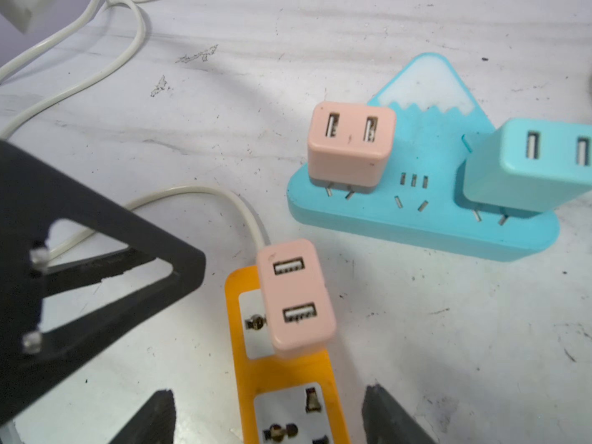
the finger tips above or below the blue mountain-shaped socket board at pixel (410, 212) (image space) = below
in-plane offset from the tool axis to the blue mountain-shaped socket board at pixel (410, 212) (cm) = right: 8.8 / up: 2.7
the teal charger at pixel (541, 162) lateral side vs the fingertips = right
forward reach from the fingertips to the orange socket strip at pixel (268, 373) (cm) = 3.7
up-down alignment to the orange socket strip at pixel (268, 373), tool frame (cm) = down: 3.2
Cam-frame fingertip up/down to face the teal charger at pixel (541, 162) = up
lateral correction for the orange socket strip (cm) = right: 0.3
